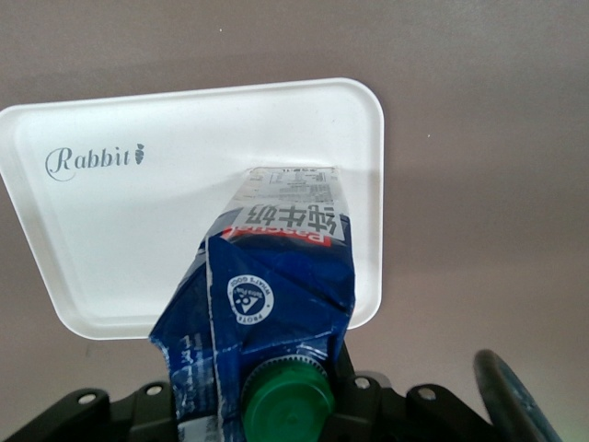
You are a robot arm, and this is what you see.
how far away is the surface at <131, 120> from the camera in this shot
Report lengths in millimeters. Write numbers in words.
Answer: two hundred seventy-seven millimetres
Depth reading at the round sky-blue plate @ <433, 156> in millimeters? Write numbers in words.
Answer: not in this picture
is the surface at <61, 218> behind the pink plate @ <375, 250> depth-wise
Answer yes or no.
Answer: can't see any pink plate
